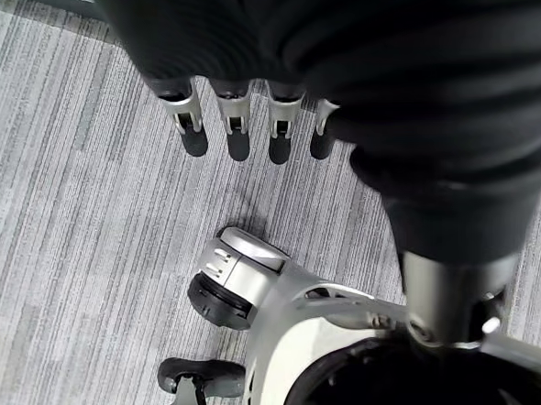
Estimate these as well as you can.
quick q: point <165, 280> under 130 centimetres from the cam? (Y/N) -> Y
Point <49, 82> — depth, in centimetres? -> 60.4 centimetres, roughly.
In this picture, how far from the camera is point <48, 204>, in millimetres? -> Roughly 586 millimetres.
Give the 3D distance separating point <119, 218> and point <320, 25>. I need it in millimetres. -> I'd say 623 millimetres.
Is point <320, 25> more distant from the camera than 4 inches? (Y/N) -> N
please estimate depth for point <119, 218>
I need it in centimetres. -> Somewhere near 60.0 centimetres.
